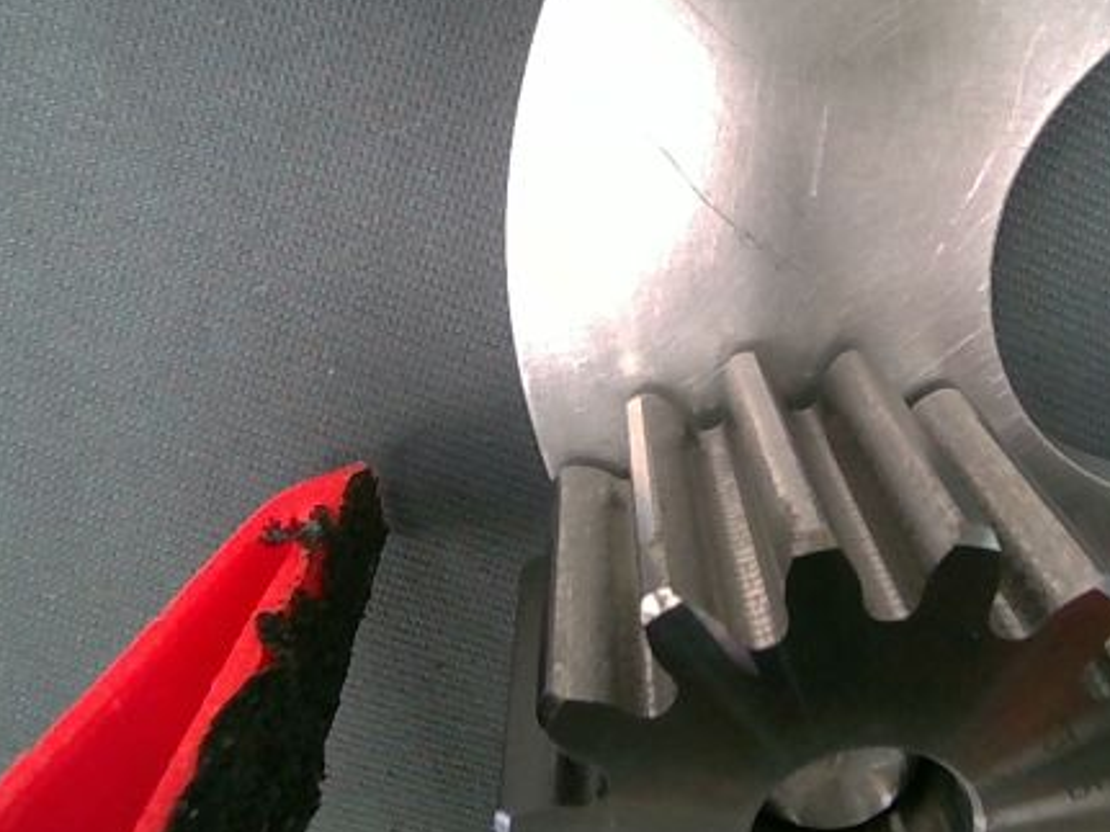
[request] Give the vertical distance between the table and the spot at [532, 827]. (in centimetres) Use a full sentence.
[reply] Relative to the table, the height of the spot at [532, 827] is 4.1 cm.
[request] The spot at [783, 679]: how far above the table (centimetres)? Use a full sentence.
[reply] Measured up from the table, the spot at [783, 679] is at 4.1 cm.
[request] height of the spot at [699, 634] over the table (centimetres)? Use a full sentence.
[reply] Relative to the table, the height of the spot at [699, 634] is 4.1 cm.
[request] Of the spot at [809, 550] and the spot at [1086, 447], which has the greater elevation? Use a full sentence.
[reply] Of the spot at [809, 550] and the spot at [1086, 447], the spot at [809, 550] is higher.
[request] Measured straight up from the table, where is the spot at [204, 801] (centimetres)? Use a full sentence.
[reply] Relative to the table, the height of the spot at [204, 801] is 4.5 cm.
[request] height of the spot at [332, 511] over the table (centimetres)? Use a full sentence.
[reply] Measured up from the table, the spot at [332, 511] is at 1.8 cm.
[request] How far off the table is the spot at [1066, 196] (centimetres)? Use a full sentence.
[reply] The spot at [1066, 196] is 0.0 cm above the table.
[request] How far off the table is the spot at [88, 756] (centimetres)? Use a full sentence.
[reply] Measured up from the table, the spot at [88, 756] is at 4.5 cm.
